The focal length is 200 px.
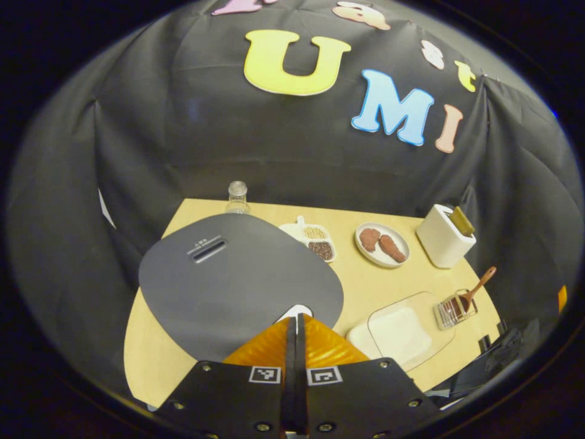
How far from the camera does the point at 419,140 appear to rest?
27.47 inches

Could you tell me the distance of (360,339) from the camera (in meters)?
0.310

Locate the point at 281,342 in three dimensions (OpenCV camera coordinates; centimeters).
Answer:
(-0.7, 8.4, 9.5)

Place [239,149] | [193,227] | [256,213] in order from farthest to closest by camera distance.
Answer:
[256,213], [239,149], [193,227]

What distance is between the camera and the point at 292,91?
50.1 centimetres

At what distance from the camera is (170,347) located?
24.7 centimetres

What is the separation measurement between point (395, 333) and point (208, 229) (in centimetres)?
46.4

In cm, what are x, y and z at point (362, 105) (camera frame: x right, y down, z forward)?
(25.6, -47.9, 56.8)

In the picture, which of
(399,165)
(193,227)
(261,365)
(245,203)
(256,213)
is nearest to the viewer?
(261,365)

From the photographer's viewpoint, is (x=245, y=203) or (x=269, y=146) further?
(x=269, y=146)

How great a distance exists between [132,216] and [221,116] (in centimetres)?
62.0

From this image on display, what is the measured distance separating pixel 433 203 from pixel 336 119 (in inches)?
34.85

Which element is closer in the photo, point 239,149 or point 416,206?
point 239,149

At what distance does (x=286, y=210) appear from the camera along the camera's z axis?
741 mm

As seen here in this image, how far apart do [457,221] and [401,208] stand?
463 mm

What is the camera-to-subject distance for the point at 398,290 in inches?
18.71

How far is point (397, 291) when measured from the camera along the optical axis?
47.3 centimetres

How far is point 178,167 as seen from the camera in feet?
1.957

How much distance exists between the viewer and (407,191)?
2.950 feet

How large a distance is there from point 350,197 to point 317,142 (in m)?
0.332

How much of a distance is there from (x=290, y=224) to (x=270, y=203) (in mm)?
205

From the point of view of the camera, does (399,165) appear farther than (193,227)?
Yes

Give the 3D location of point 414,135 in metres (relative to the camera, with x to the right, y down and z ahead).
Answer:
(0.550, -0.441, 0.675)
